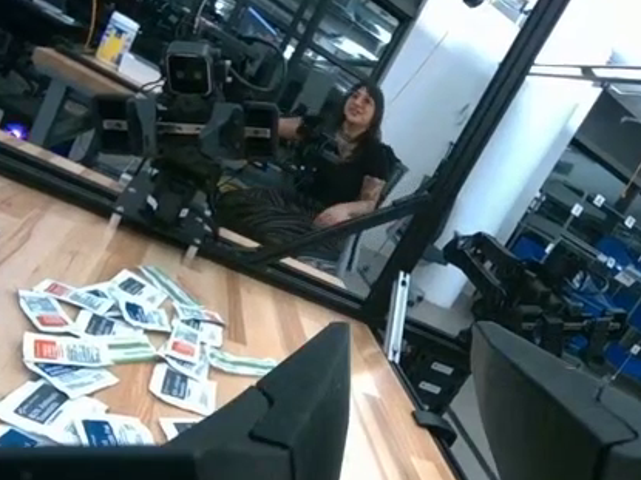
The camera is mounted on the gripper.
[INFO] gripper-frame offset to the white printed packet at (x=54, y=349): 10.1 inches to the left, 5.6 inches down, 9.5 inches forward
